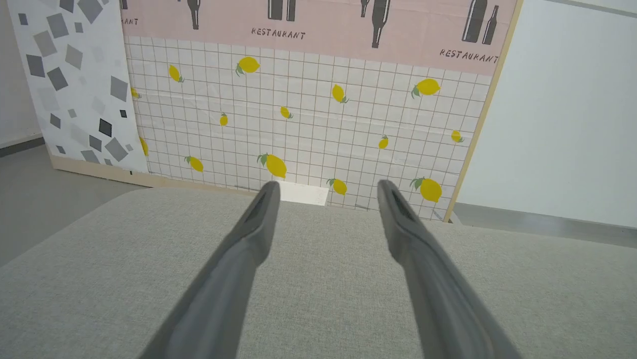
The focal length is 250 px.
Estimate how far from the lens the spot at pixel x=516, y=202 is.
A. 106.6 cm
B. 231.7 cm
A
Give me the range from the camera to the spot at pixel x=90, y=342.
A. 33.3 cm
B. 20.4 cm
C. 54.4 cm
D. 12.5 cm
B
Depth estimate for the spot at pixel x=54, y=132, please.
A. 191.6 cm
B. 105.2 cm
B
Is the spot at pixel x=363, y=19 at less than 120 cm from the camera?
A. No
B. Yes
B
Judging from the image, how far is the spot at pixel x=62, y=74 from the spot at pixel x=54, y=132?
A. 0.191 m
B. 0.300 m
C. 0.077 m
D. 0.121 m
B
